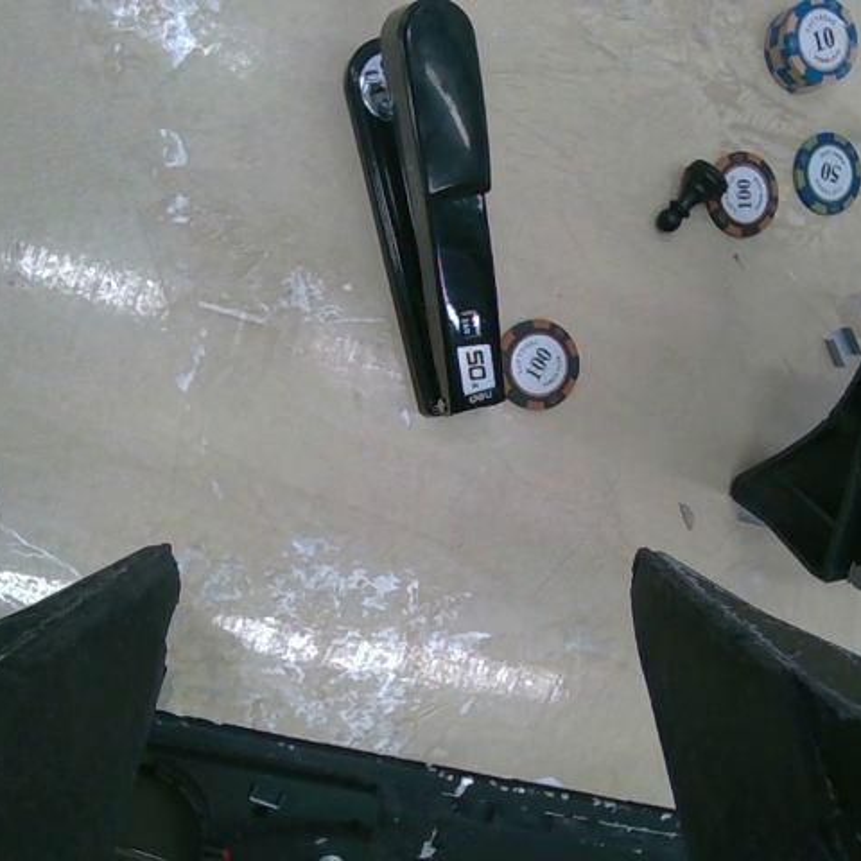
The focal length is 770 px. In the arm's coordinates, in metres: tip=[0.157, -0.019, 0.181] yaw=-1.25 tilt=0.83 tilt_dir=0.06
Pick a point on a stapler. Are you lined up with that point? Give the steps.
Stapler: at (415, 70)
Going straight down, the gripper lands at: (303, 474)
Error right in the picture ≈ 0.027 m
Error up in the picture ≈ 0.139 m
Picture right, in the arm's axes = (cos(yaw), sin(yaw)) = (cos(-1.25), sin(-1.25)) = (0.315, -0.949)
Picture up, in the arm's axes = (-sin(yaw), cos(yaw)) = (0.949, 0.315)
Move = error right * picture right + error up * picture up = 0.027 * (0.315, -0.949) + 0.139 * (0.949, 0.315) = (0.140, 0.018) m
New position = tip + move = (0.157, -0.019) + (0.140, 0.018) = (0.297, -0.001) m
Distance to move = sqrt(0.140^2 + 0.018^2) = 0.141 m
Lined up (within 0.02 m)? 0.141 >= 0.02, so no
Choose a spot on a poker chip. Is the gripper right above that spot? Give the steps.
Poker chip: at (542, 363)
Going straight down, the gripper lands at: (303, 474)
Error right in the picture ≈ 0.103 m
Error up in the picture ≈ 0.048 m
Picture right, in the arm's axes = (cos(yaw), sin(yaw)) = (cos(-1.25), sin(-1.25)) = (0.315, -0.949)
Picture up, in the arm's axes = (-sin(yaw), cos(yaw)) = (0.949, 0.315)
Move = error right * picture right + error up * picture up = 0.103 * (0.315, -0.949) + 0.048 * (0.949, 0.315) = (0.078, -0.083) m
New position = tip + move = (0.157, -0.019) + (0.078, -0.083) = (0.235, -0.102) m
Distance to move = sqrt(0.078^2 + (-0.083)^2) = 0.114 m
Lined up (within 0.02 m)? 0.114 >= 0.02, so no
